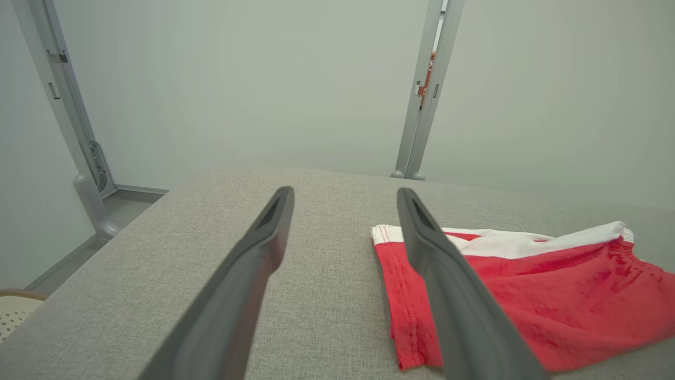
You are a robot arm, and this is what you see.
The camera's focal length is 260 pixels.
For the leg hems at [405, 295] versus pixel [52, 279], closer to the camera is the leg hems at [405, 295].
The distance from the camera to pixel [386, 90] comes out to 68.5 cm.
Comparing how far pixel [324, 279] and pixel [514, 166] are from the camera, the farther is pixel [514, 166].
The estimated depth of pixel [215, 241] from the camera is 30.0 cm.
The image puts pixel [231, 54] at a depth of 67.2 cm.
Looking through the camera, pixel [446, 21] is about 59.8 cm away.
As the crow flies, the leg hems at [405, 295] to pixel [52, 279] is 80.6 cm.
